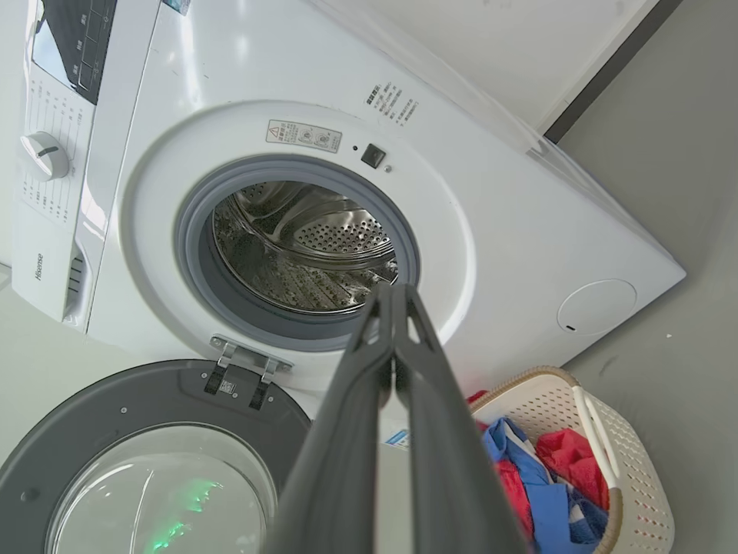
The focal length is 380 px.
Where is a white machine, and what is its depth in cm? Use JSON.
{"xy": [275, 166], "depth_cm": 44.8}
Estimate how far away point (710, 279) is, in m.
0.52
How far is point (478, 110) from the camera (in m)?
0.44
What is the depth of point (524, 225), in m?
0.47
